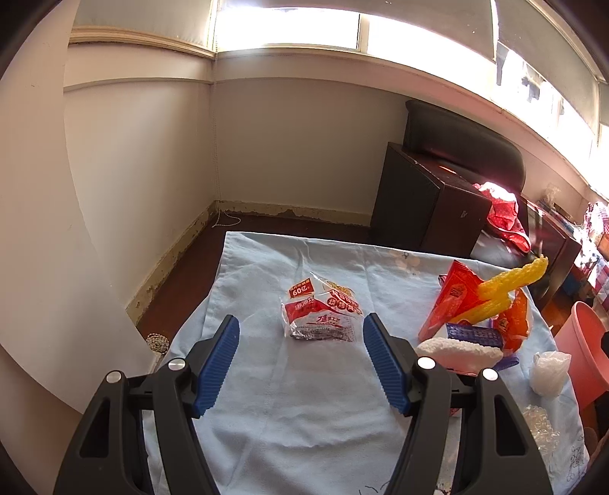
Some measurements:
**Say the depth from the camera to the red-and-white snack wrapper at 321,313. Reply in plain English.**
Seen from the camera, the red-and-white snack wrapper at 321,313 lies at a depth of 20 centimetres.

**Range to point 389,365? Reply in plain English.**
In camera coordinates, point 389,365 has a depth of 8 centimetres.

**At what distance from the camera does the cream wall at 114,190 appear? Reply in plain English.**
Along the camera's viewing axis, the cream wall at 114,190 is 54 centimetres out.

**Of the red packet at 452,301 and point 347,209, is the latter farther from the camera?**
Yes.

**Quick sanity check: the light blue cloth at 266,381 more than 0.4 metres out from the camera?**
No.

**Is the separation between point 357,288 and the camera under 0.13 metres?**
No.

